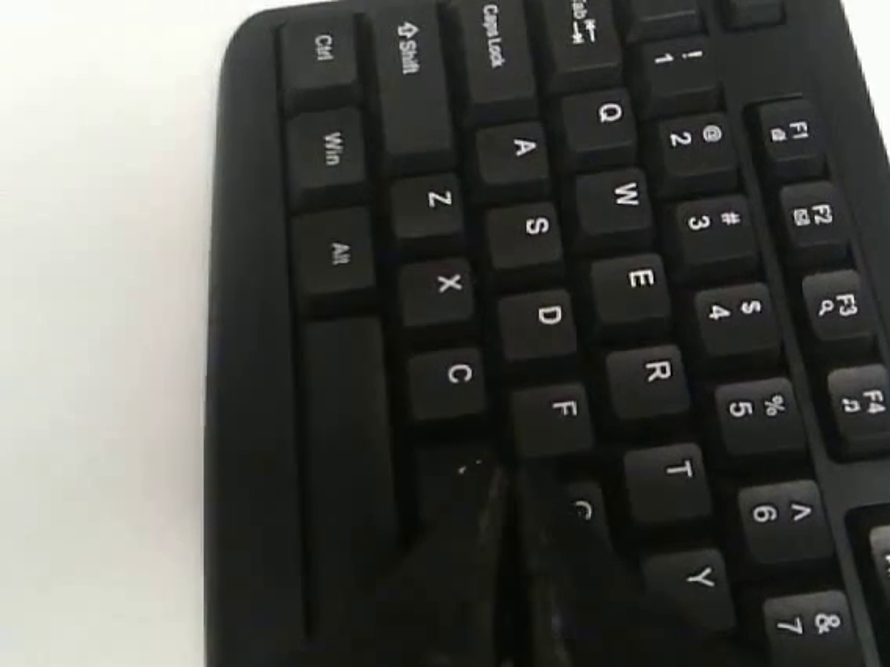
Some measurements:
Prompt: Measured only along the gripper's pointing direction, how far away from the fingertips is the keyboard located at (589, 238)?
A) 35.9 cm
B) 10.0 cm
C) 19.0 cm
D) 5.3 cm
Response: D

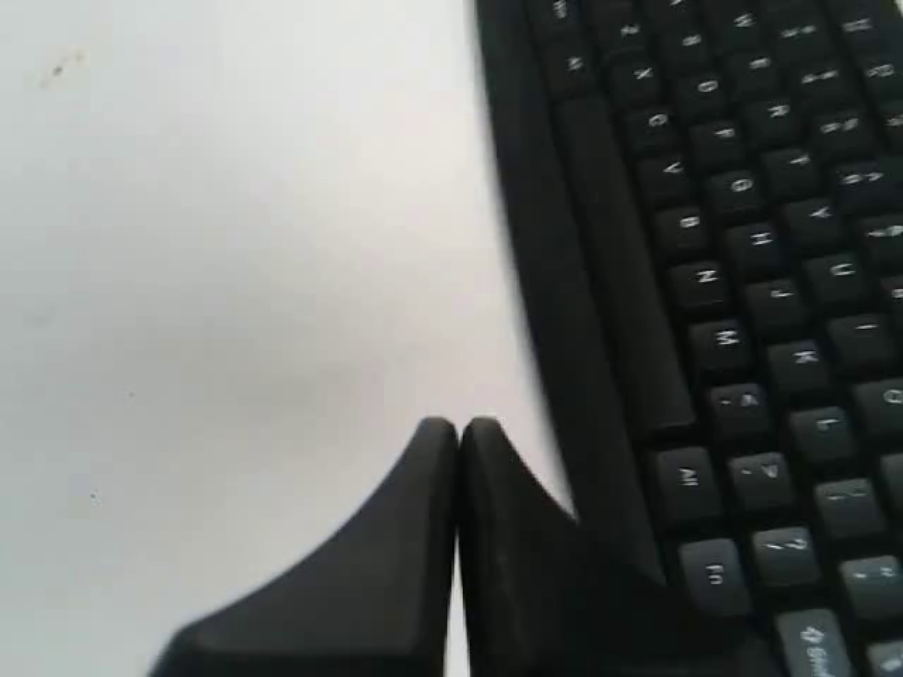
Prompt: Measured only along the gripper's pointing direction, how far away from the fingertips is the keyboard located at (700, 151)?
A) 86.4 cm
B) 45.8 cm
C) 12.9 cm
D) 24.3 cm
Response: C

